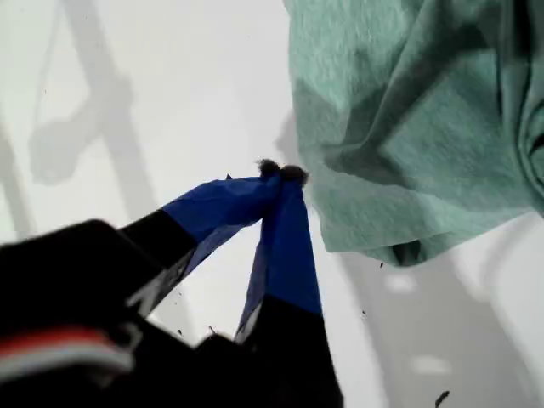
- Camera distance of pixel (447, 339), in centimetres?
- 20.5 cm
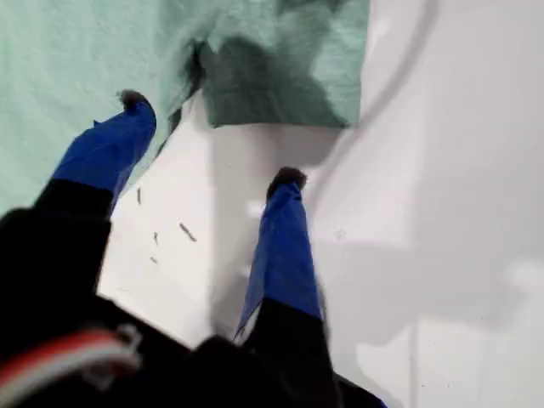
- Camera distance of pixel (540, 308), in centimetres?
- 21.0 cm
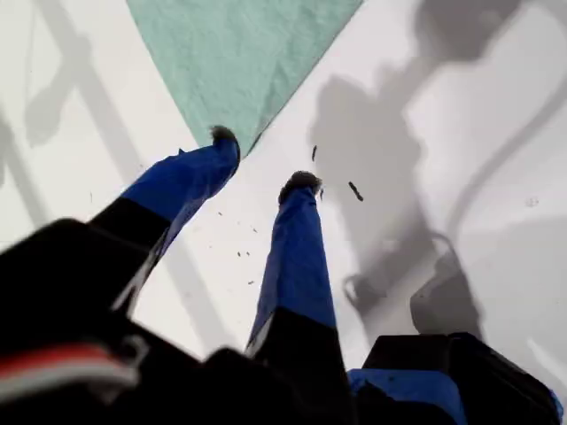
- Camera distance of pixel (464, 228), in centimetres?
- 28.1 cm
